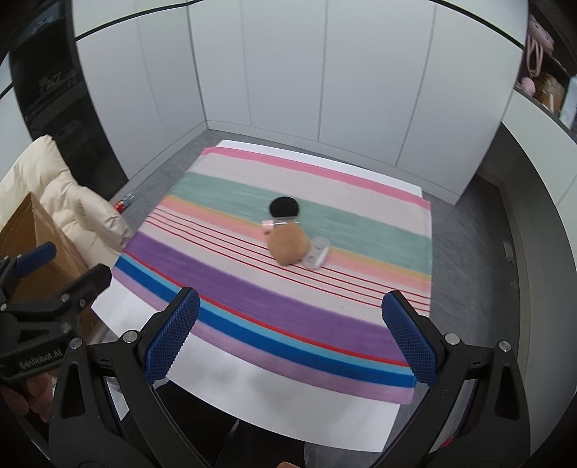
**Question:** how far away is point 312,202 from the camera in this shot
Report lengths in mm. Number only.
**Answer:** 432

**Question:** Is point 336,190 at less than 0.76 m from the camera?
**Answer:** Yes

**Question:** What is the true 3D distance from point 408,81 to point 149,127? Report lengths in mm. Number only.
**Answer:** 1423

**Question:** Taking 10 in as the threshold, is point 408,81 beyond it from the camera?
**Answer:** Yes

